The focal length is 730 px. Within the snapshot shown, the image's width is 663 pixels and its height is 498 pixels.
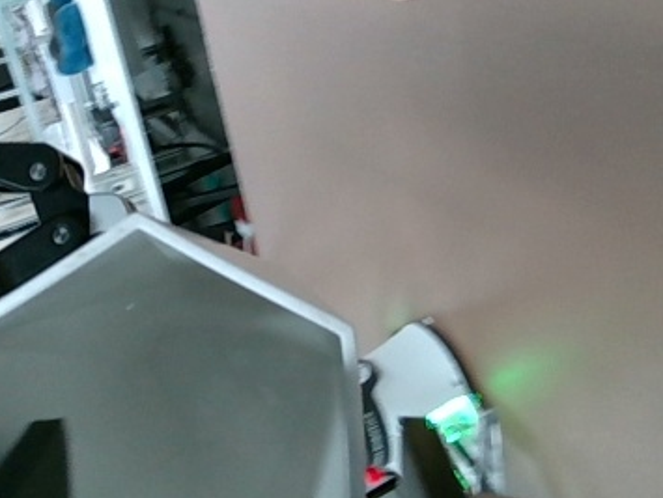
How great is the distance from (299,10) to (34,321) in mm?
895

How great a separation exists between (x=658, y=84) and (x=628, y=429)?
0.34m

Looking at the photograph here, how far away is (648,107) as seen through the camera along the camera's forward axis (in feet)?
1.73

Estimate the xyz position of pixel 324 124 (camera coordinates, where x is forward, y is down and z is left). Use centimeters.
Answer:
(105.5, -18.5, 1.2)

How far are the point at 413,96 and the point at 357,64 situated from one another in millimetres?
117

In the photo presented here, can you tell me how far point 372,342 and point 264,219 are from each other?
413 millimetres

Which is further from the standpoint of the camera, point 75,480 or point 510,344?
point 510,344

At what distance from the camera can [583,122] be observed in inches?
23.33

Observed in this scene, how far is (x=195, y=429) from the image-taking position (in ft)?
0.57

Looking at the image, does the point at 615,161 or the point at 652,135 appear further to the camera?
the point at 615,161

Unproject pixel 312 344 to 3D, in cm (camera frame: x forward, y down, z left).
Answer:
(17.0, 2.2, 0.5)

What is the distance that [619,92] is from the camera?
1.794 ft

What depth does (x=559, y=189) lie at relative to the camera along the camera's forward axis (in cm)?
65.2

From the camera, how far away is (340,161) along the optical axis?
1.05m

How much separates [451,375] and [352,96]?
38.0cm

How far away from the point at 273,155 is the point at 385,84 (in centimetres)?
48.0

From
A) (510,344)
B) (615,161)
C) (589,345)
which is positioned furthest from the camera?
(510,344)

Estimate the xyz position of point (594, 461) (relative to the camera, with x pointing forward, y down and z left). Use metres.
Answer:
(0.770, 0.213, -0.264)

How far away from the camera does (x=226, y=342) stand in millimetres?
173

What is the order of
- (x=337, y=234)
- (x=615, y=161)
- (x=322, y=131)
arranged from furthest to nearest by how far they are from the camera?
(x=337, y=234) > (x=322, y=131) > (x=615, y=161)

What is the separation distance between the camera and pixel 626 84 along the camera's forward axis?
53.8 cm

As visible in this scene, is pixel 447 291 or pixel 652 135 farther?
pixel 447 291

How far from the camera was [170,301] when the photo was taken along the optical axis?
0.17 m
